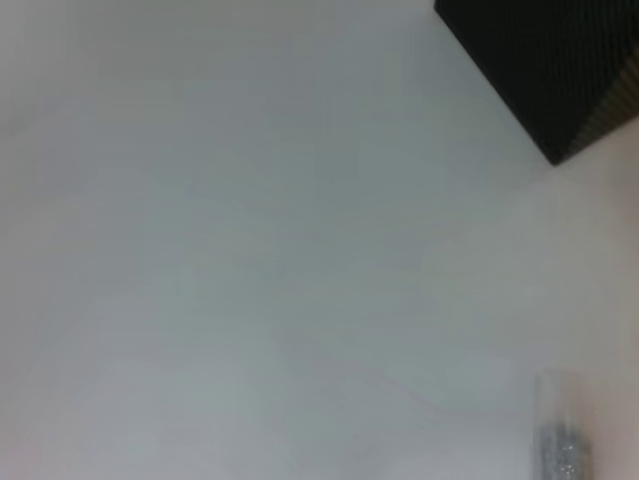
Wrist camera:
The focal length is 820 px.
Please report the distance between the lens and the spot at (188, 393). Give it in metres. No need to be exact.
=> 0.25 metres
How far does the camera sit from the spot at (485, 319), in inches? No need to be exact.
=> 10 inches
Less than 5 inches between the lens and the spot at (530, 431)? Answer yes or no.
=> no
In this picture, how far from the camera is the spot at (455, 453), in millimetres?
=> 243 millimetres
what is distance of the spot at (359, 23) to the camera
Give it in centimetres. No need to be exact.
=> 28 centimetres
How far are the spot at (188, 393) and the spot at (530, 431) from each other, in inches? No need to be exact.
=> 4 inches
